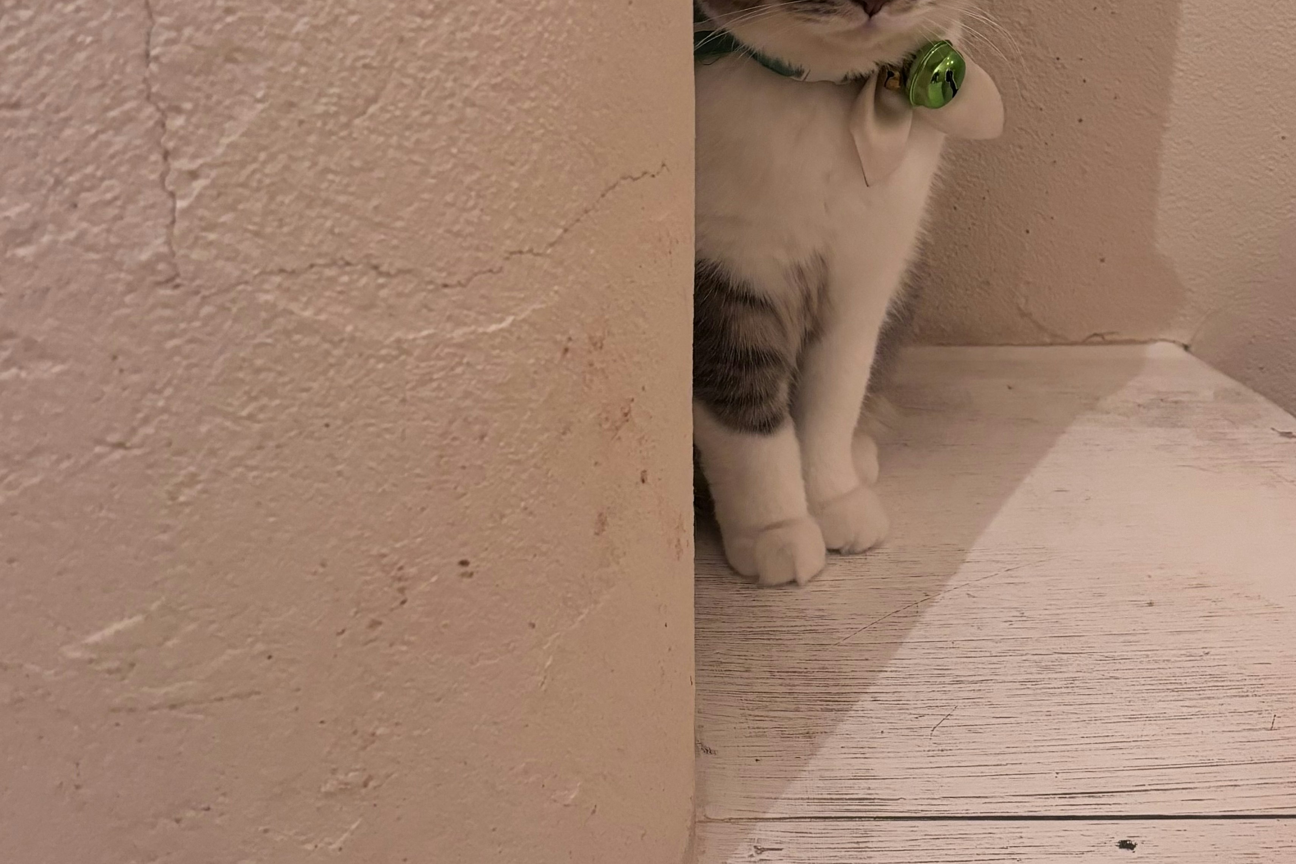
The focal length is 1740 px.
distance from the cat at (785, 83) to the white ribbon bow at (899, 114)	44 mm.
camera-to-cat at (785, 83) distance	633 mm.
